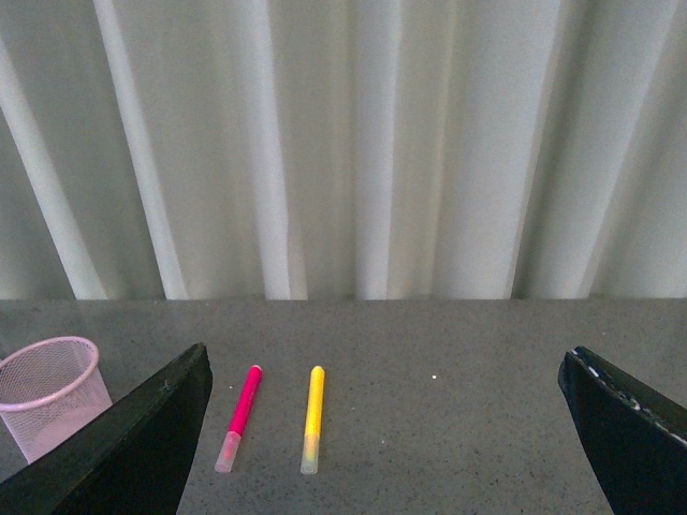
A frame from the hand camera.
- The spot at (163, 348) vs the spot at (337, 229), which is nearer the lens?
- The spot at (163, 348)
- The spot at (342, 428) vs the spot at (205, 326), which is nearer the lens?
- The spot at (342, 428)
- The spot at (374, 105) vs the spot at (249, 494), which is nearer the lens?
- The spot at (249, 494)
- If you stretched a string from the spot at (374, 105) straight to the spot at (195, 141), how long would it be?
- About 23.9 centimetres
